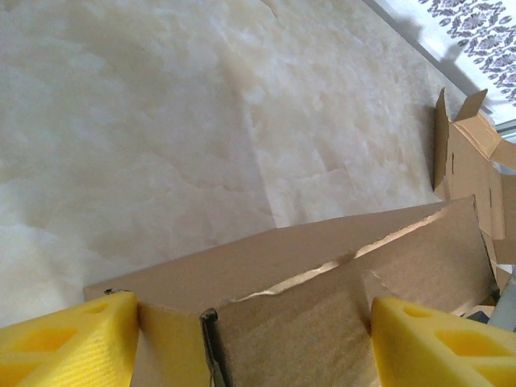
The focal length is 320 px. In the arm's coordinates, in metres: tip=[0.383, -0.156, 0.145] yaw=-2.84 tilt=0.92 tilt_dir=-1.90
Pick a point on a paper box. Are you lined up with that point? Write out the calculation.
Paper box: pixel (268, 308)
Going straight down, the gripper lands at: (255, 311)
Error right in the image ≈ -0.010 m, after correcting for the viewing angle (in raw pixels, the point is right of the landing spot)
Error up in the image ≈ 0.003 m
Image right, in the arm's axes = (cos(yaw), sin(yaw)) = (cos(-2.84), sin(-2.84)) = (-0.955, -0.297)
Image up, in the arm's axes = (-sin(yaw), cos(yaw)) = (0.297, -0.955)
Move = error right × image right + error up × image up = -0.010 × (-0.955, -0.297) + 0.003 × (0.297, -0.955) = (0.010, 0.000) m
Target = tip + move = (0.383, -0.156) + (0.010, 0.000) = (0.393, -0.156) m
Length of the move = √(0.010² + 0.000²) = 0.010 m
Lined up (within 0.02 m)? 0.010 < 0.02, so yes
